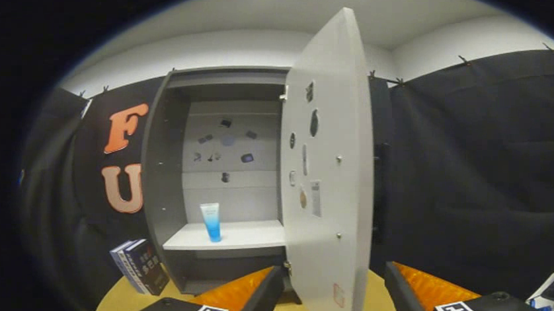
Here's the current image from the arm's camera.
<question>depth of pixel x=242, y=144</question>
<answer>84.6 cm or so.</answer>
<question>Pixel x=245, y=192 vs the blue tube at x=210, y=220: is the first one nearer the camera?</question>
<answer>no</answer>
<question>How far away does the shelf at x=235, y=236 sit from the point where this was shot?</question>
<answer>59.3 cm or so.</answer>
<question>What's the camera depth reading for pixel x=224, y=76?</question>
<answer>Somewhere near 57.5 cm.</answer>
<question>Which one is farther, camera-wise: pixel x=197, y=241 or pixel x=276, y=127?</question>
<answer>Farther: pixel x=276, y=127</answer>
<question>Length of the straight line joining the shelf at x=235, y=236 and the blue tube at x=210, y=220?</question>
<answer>It's about 11.5 cm.</answer>
